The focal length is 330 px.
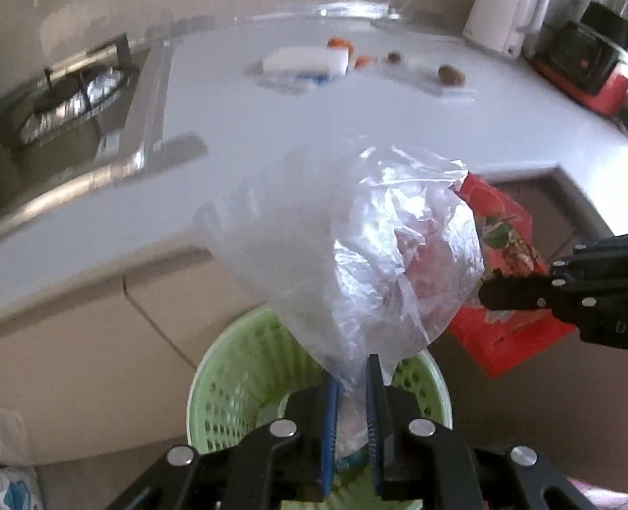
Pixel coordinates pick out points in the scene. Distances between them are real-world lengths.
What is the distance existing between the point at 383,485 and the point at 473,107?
42.7 centimetres

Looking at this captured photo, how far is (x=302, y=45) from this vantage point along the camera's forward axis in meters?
0.450

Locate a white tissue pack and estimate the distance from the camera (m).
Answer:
(306, 61), 0.354 m

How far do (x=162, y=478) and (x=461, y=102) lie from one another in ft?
1.477

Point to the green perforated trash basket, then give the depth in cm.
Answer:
[229,385], 36.5 cm

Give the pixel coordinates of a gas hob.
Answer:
(69, 98)

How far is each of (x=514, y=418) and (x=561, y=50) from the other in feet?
2.713

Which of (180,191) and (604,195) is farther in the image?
(604,195)

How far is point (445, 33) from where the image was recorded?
2.077 feet

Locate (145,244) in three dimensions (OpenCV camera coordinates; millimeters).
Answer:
(-117, -10, 206)

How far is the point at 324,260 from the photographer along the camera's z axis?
120 mm

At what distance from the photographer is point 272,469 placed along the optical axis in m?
0.060

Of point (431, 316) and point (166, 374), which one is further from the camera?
point (166, 374)

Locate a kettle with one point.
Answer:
(502, 2)

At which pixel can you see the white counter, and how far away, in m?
(409, 119), 0.312 m

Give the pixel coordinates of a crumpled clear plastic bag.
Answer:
(372, 257)

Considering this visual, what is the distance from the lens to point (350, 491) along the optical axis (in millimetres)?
389

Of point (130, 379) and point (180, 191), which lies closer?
point (180, 191)

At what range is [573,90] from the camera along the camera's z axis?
18.88 inches

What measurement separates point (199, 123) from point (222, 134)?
0.123 ft

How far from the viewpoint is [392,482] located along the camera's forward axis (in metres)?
0.057

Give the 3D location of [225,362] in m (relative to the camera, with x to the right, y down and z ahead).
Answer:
(-0.099, 0.115, 0.335)

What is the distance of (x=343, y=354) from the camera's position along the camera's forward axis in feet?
0.355
